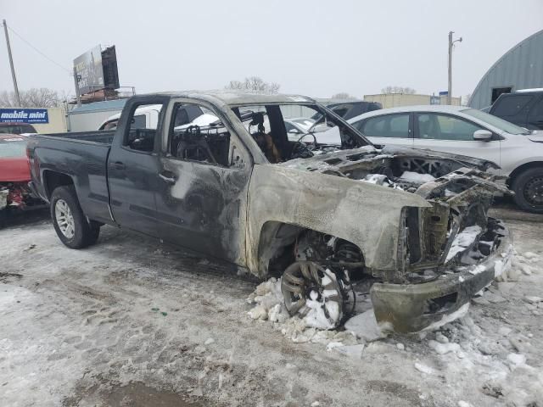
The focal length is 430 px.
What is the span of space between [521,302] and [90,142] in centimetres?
464

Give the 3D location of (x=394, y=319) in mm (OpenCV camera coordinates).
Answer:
(778, 735, 2701)

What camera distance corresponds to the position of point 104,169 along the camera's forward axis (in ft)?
15.0

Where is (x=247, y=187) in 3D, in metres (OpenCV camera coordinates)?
(-0.19, -0.13, 3.41)

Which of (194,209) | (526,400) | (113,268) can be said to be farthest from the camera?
(113,268)

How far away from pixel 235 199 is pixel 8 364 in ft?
6.71

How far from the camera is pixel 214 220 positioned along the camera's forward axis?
3650 millimetres

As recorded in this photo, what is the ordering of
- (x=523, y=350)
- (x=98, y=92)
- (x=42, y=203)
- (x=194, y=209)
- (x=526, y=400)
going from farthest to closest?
(x=98, y=92) > (x=42, y=203) > (x=194, y=209) > (x=523, y=350) > (x=526, y=400)

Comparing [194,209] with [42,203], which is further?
[42,203]

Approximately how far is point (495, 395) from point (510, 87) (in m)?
21.4

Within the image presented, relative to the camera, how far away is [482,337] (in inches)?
123

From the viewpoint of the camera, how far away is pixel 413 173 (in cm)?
430

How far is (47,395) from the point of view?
2734mm

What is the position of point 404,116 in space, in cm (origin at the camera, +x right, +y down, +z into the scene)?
(216, -141, 691)

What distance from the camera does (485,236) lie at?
3.59 meters

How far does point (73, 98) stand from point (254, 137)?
39.7 meters

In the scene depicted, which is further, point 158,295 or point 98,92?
point 98,92

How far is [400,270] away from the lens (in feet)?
8.88

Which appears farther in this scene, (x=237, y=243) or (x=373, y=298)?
(x=237, y=243)

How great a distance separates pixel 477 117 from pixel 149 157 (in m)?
5.00

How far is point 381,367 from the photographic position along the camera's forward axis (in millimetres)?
2857

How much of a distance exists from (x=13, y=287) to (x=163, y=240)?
5.62ft

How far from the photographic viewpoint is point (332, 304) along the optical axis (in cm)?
321
